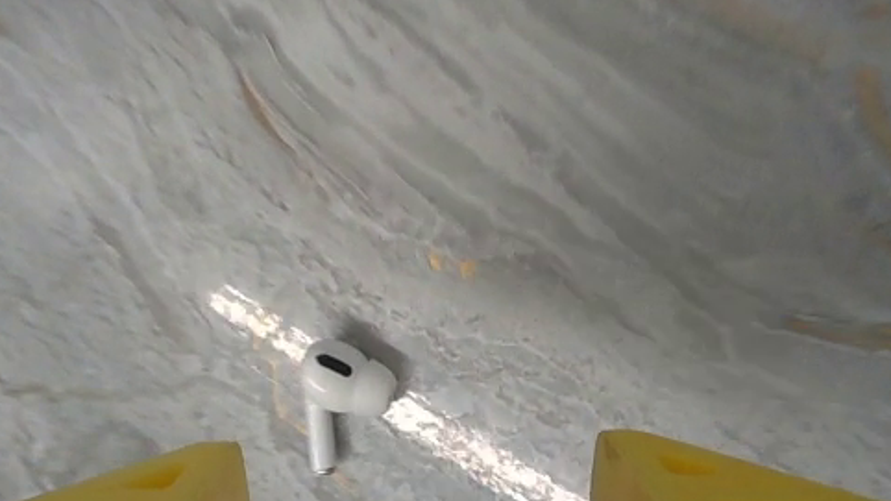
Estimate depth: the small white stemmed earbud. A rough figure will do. 16 centimeters
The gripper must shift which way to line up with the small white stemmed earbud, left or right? left
